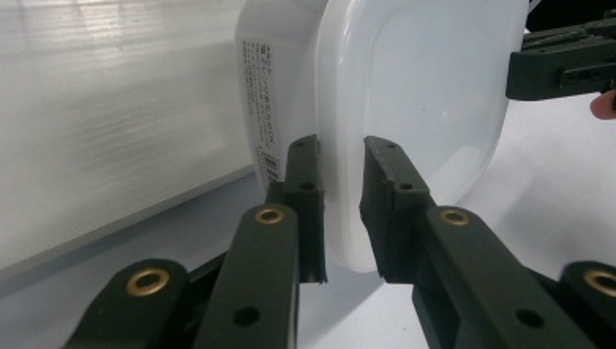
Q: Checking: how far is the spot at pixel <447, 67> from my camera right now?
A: Around 14.9 cm.
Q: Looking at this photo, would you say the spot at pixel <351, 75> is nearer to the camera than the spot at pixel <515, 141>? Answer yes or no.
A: Yes.
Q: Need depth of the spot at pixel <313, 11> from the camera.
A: Around 10.2 cm.
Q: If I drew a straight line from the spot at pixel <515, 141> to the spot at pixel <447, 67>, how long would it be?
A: Around 19.4 cm.
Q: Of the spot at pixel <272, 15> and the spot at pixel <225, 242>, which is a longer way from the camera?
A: The spot at pixel <225, 242>.
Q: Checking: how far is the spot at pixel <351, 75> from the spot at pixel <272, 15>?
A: Around 3.7 cm.
